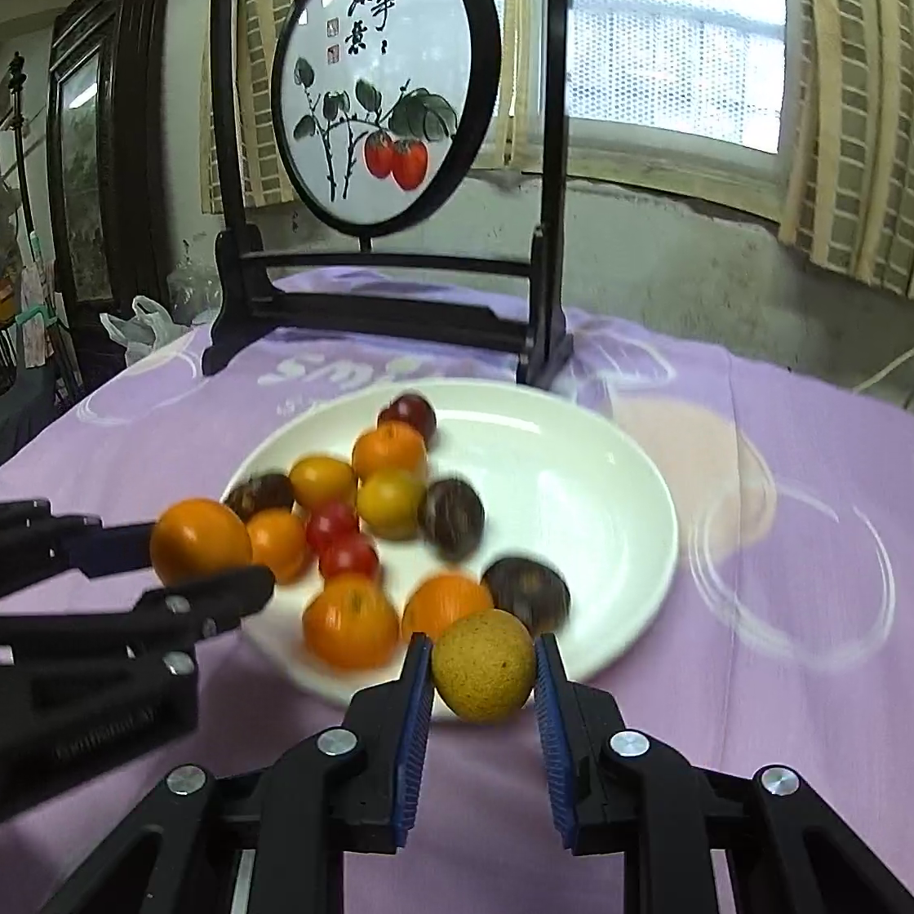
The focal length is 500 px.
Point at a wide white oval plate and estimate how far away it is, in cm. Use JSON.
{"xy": [570, 493], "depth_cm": 30.9}
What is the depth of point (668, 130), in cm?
69.2
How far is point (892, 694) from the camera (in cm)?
19.3
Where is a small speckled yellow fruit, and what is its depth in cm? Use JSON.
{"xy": [483, 658], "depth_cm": 10.7}
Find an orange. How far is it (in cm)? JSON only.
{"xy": [197, 537], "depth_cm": 14.6}
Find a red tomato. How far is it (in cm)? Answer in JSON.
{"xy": [343, 556], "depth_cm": 24.0}
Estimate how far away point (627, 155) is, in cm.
74.3
